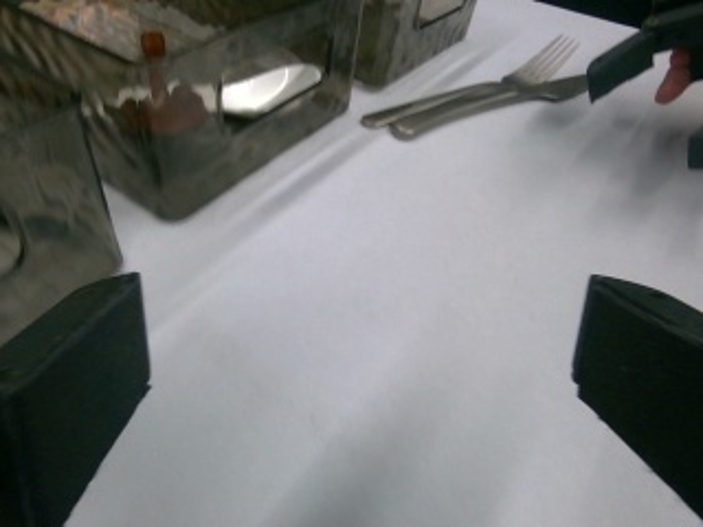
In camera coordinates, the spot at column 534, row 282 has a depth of 223 millimetres.
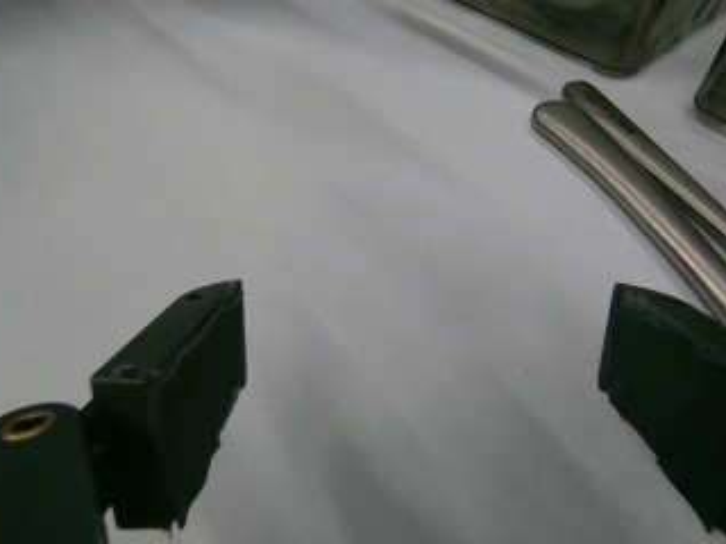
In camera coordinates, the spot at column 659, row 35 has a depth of 186 millimetres.
